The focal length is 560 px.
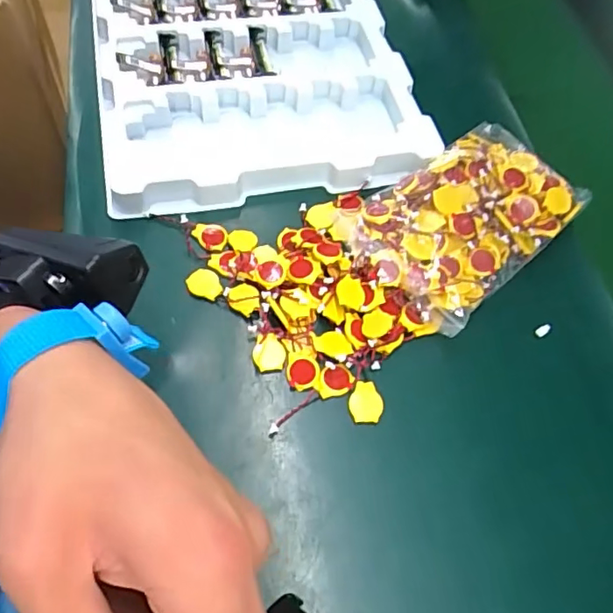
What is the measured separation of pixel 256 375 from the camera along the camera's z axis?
338mm

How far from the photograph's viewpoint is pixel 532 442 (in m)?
0.340

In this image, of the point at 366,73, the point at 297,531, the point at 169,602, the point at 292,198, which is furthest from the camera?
the point at 366,73

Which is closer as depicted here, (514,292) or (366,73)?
(514,292)

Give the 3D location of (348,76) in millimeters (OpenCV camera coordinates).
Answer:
(33, -184, 444)

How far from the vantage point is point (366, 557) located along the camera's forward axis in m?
0.299

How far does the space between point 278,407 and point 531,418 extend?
0.518ft

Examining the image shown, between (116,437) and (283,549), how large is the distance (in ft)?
0.519

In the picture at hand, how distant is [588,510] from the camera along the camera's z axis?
323 mm

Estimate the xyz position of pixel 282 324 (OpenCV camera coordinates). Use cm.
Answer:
(-1.5, 1.1, 34.8)

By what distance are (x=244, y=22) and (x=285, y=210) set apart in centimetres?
18.3

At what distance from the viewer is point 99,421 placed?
168 millimetres

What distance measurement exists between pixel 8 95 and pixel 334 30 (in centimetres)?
28.2

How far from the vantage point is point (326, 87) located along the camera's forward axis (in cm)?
44.0

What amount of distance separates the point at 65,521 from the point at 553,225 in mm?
350

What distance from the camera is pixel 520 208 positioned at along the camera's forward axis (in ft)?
1.240

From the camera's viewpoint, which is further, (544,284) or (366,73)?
(366,73)

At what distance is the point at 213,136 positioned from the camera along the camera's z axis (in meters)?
0.448

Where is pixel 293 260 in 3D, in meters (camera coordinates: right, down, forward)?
(-0.008, -0.030, 0.364)

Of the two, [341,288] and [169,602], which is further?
[341,288]

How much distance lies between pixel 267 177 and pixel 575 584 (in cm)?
31.5

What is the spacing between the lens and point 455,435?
338 mm

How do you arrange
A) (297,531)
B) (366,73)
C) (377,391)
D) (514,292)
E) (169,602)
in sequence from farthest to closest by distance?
1. (366,73)
2. (514,292)
3. (377,391)
4. (297,531)
5. (169,602)
